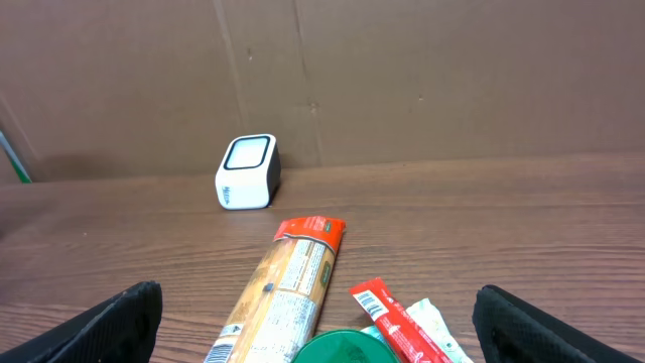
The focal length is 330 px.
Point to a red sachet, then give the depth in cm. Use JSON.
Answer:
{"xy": [398, 322], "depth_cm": 25.2}

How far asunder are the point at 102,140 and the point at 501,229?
2.771ft

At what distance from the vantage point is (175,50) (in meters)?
0.624

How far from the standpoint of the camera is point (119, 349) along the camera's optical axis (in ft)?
0.260

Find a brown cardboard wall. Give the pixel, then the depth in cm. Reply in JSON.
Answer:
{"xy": [403, 71], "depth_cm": 54.6}

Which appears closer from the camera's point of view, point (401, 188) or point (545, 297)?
point (545, 297)

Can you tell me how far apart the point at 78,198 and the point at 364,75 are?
0.660 metres

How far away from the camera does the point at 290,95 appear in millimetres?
610

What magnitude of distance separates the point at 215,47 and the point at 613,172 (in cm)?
67.4

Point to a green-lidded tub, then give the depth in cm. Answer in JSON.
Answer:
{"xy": [343, 347], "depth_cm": 19.3}

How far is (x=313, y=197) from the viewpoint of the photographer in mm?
544

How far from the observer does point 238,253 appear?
431 mm

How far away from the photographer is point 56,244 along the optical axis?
1.745ft

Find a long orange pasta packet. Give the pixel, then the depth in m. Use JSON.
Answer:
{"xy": [287, 287], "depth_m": 0.311}

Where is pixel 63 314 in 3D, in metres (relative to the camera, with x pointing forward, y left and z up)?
(0.376, 0.297, -0.156)

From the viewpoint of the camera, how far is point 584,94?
1.646 ft

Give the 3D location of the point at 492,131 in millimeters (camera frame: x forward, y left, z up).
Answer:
(557, -296, 83)

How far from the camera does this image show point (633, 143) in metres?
0.516

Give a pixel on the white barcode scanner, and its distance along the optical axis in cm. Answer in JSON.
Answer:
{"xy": [247, 171], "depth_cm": 52.3}

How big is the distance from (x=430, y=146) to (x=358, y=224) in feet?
0.779

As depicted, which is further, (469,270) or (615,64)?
(615,64)

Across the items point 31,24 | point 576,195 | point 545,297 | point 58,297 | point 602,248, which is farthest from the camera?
point 31,24
